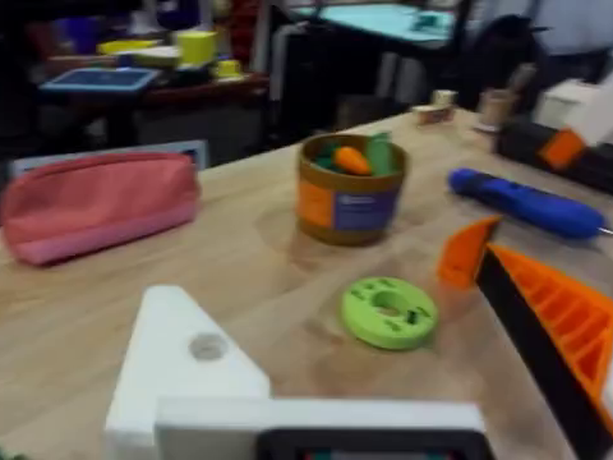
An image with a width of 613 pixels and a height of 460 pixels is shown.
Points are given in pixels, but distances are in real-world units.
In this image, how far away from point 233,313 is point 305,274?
10.4 centimetres

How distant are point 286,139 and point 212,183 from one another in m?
2.46

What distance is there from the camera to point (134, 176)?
1.813 feet

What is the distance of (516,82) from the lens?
0.95 metres

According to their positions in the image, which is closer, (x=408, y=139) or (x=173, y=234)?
(x=173, y=234)

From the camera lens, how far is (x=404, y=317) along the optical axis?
44.5 cm

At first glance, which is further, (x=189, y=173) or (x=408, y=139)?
(x=408, y=139)

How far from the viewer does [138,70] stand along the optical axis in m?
1.57

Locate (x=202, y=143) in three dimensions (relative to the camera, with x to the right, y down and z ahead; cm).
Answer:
(-38.3, -31.7, 168.6)

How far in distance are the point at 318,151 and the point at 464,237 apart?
0.715 feet

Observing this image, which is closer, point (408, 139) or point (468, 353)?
point (468, 353)

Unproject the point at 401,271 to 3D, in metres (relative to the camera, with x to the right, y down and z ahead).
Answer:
(0.108, 0.048, 0.543)

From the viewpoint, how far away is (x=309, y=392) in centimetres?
38.7

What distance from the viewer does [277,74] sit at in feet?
9.71

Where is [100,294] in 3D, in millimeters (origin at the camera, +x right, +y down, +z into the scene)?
(-217, 68, 473)

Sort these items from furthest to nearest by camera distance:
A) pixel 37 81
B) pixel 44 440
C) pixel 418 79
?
pixel 418 79 → pixel 37 81 → pixel 44 440

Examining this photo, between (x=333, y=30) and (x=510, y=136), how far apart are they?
1906mm

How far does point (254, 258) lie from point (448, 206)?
12.24 inches

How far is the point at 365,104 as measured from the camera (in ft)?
8.38

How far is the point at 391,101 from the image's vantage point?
8.500 ft

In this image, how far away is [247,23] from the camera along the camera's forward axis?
12.536 feet

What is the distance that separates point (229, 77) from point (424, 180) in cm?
111.8

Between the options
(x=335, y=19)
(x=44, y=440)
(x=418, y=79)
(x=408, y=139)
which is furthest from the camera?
(x=418, y=79)
